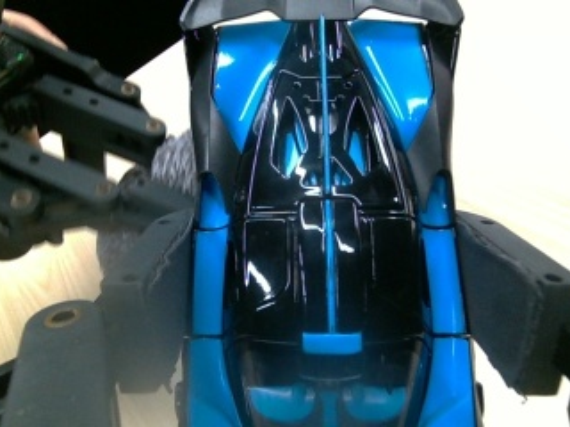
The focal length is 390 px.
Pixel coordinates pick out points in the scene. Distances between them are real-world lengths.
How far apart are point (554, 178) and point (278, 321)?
20.9 centimetres

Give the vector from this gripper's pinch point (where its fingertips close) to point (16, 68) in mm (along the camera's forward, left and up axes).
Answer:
(23, 103, 57)

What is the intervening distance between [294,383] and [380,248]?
0.097 feet

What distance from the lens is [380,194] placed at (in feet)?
0.248

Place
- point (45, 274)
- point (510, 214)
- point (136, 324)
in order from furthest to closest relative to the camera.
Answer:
point (45, 274)
point (510, 214)
point (136, 324)

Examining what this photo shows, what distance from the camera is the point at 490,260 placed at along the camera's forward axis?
0.072m

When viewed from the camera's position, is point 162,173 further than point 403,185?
Yes

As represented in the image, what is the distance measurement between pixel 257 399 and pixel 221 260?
0.027 m

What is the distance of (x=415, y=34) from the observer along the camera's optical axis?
3.27 inches

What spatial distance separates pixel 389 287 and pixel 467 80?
26.5 cm

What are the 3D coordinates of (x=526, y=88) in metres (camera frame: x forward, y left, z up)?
(0.261, -0.164, 0.086)

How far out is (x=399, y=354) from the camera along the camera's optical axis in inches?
2.80

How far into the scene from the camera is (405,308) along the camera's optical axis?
7.2 cm

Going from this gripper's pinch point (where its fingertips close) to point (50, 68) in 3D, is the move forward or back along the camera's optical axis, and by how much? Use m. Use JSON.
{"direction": "forward", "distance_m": 0.036}

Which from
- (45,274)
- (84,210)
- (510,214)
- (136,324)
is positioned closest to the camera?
(136,324)

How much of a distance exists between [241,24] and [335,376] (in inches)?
2.96

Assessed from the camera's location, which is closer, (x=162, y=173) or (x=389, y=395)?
(x=389, y=395)

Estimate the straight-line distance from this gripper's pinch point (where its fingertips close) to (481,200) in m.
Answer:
0.147

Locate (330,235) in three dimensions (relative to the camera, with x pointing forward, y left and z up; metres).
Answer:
(0.073, -0.009, -0.004)

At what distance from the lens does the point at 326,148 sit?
0.078 meters

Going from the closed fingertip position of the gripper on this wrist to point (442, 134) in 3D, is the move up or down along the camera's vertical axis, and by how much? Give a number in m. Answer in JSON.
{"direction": "up", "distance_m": 0.023}

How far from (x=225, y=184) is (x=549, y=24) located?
1.098 ft

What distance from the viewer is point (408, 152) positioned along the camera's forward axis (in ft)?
0.257

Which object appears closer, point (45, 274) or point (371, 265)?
point (371, 265)

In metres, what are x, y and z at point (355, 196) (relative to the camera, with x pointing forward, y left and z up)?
(0.075, -0.014, 0.003)

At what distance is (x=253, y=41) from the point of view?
8.4cm

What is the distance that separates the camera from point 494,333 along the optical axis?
0.071m
